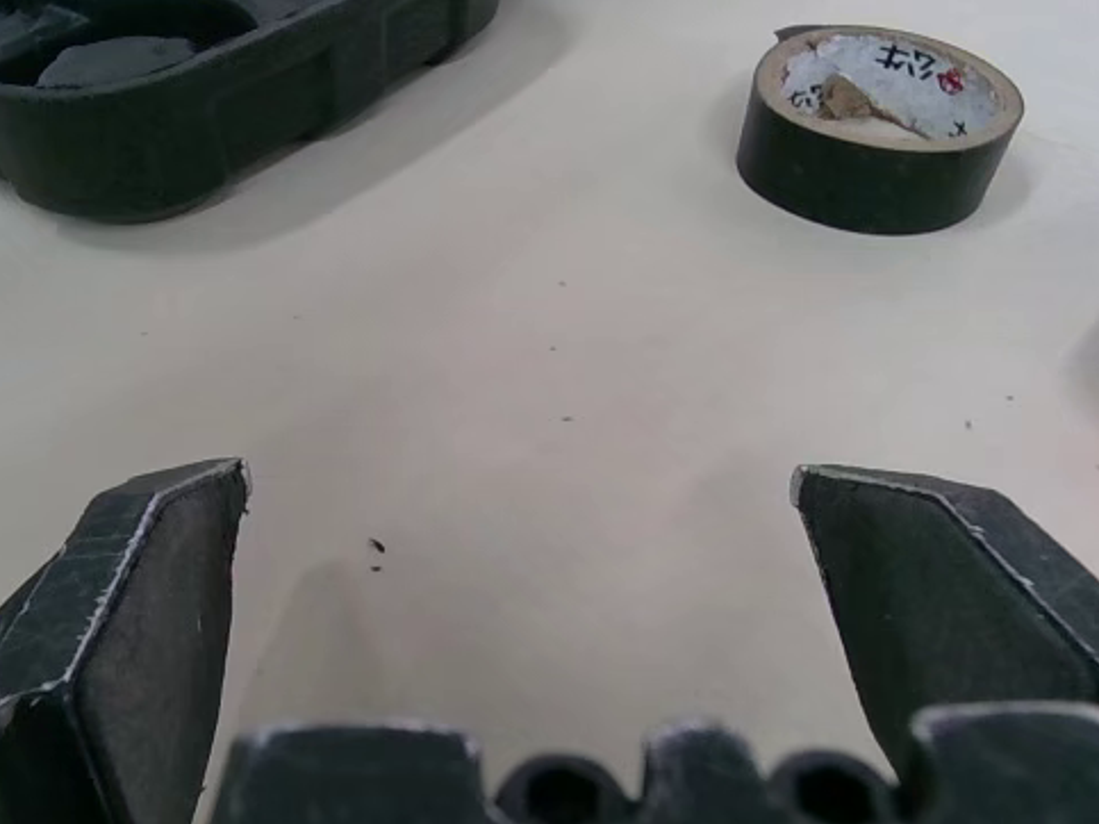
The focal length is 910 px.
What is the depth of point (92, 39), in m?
0.199
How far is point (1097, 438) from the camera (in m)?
0.139
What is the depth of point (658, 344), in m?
0.154
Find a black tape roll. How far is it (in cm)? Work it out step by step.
Position in the image: (872, 160)
Endpoints: (751, 100), (996, 161)
Span in the image = √((996 − 751)² + (161 − 100)²) = 252 px
Actual span ≈ 4.8 cm
Depth = focal length × actual span ÷ span in the image = 910 × 4.8 ÷ 252 = 17.3 cm
